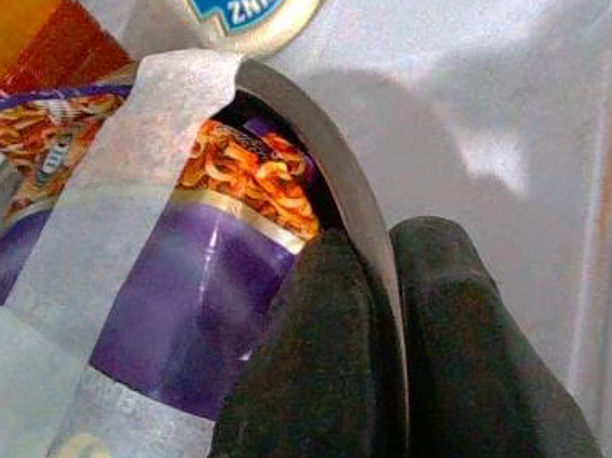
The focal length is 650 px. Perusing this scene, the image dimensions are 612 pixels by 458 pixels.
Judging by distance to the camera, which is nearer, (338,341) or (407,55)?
(338,341)

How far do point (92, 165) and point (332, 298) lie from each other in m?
0.081

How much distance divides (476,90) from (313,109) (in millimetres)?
65

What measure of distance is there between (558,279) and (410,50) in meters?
0.095

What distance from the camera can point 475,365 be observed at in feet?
0.205

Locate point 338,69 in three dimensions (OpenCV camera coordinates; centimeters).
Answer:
(1.1, -5.2, 21.0)

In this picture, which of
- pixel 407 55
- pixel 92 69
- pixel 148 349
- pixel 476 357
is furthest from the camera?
pixel 92 69

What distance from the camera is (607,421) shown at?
0.102 meters

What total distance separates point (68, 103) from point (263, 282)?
69 mm

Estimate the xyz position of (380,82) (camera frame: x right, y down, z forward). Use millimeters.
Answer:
(22, -44, 191)

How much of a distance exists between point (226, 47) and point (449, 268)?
0.188 meters

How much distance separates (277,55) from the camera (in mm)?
243

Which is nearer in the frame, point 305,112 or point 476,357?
point 476,357

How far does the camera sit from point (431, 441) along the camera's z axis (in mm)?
63

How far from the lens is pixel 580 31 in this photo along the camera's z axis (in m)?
0.152

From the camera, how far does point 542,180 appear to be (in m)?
0.136

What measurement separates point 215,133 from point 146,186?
0.054ft

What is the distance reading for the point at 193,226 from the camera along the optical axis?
116 mm

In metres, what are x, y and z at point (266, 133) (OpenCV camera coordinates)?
(-0.007, -0.018, 0.120)

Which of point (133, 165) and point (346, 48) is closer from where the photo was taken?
point (133, 165)

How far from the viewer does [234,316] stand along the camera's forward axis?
113mm

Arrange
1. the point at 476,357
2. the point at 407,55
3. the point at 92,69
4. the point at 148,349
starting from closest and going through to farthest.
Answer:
the point at 476,357 → the point at 148,349 → the point at 407,55 → the point at 92,69

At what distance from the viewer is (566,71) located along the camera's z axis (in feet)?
0.485
